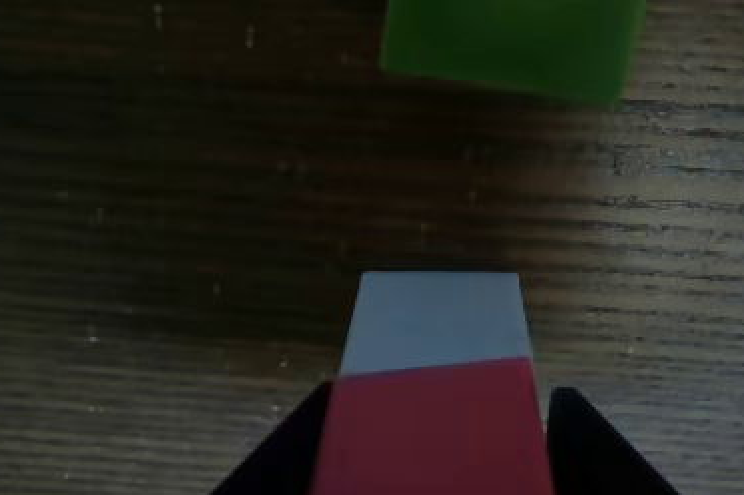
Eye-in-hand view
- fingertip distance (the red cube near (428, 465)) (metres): 0.030
